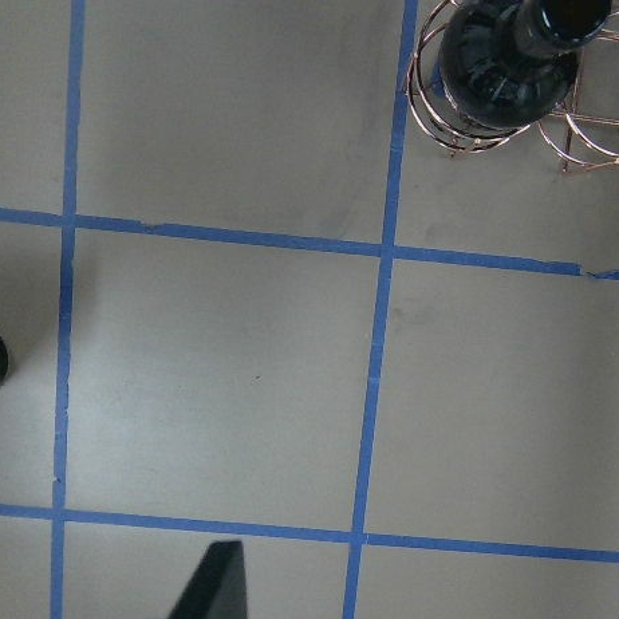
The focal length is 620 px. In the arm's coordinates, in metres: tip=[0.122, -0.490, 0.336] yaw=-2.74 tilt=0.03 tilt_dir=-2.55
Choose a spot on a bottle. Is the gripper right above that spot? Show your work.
Bottle: at (509, 60)
Going straight down, the gripper lands at: (388, 358)
Error right in the picture ≈ 0.050 m
Error up in the picture ≈ 0.164 m
Picture right, in the arm's axes = (cos(yaw), sin(yaw)) = (cos(-2.74), sin(-2.74)) = (-0.920, -0.391)
Picture up, in the arm's axes = (-sin(yaw), cos(yaw)) = (0.391, -0.920)
Move = error right · picture right + error up · picture up = 0.050 · (-0.920, -0.391) + 0.164 · (0.391, -0.920) = (0.018, -0.170) m
New position = tip + move = (0.122, -0.490) + (0.018, -0.170) = (0.140, -0.660) m
Length of the move = √(0.018² + (-0.170)²) = 0.171 m
Lined up (within 0.02 m)? 0.171 ≥ 0.02, so no
